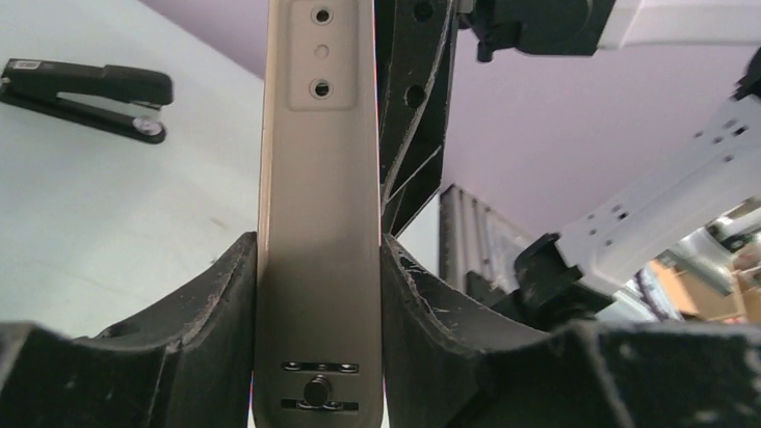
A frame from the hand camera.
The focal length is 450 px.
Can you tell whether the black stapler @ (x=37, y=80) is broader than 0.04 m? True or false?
true
